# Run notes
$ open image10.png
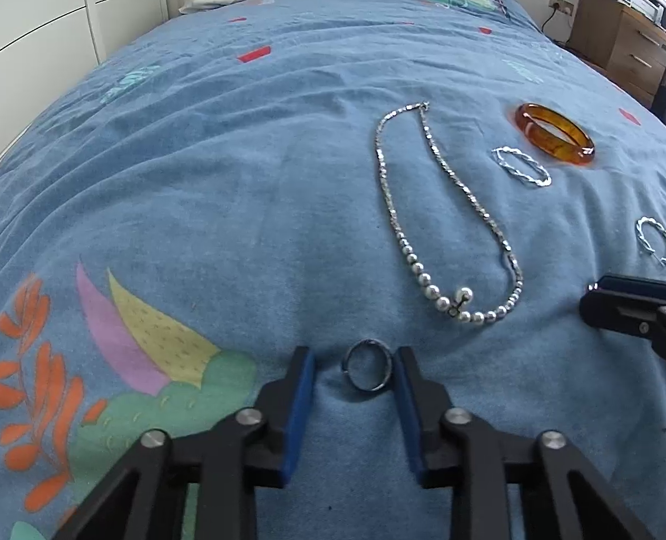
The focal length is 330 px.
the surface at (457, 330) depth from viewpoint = 0.117 m.
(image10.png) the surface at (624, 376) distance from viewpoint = 0.096 m.
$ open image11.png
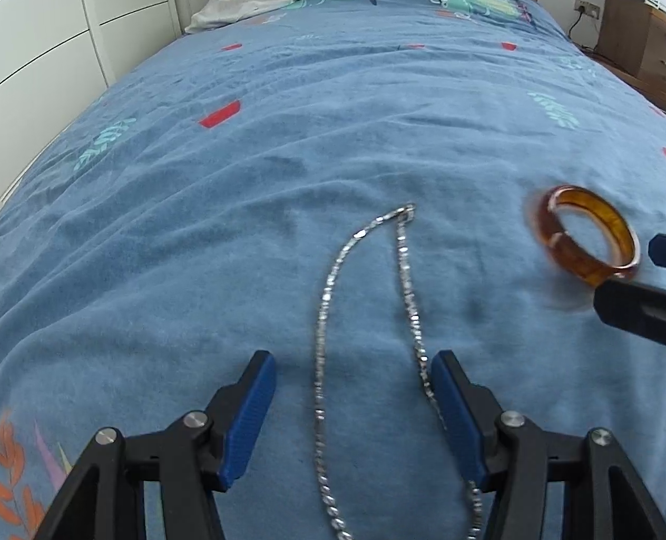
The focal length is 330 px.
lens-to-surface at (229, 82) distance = 0.335 m.
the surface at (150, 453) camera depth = 0.065 m.
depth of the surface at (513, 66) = 0.353 m.
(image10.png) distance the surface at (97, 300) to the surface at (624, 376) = 0.249 m.
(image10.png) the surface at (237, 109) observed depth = 0.210 m.
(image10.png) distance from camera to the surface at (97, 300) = 0.124 m.
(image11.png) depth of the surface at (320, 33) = 0.499 m.
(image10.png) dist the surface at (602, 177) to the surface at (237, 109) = 0.276 m.
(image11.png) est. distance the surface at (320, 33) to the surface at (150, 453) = 0.663 m.
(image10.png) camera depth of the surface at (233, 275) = 0.130 m.
